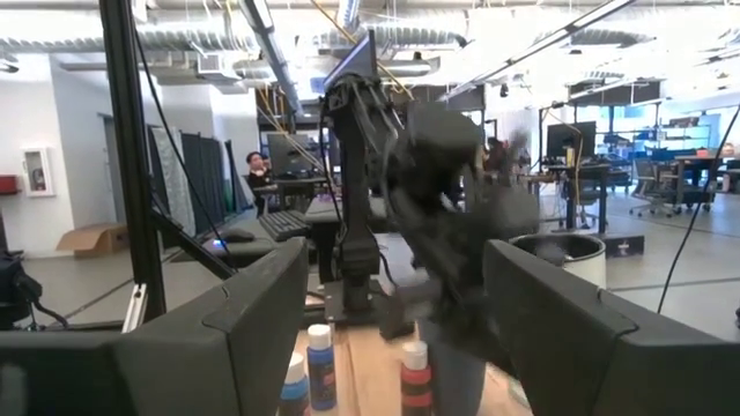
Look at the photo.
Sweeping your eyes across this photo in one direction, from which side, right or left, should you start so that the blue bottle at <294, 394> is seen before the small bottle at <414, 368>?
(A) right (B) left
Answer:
(B)
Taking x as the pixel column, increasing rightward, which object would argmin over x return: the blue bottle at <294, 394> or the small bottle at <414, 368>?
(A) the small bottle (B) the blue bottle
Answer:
(B)
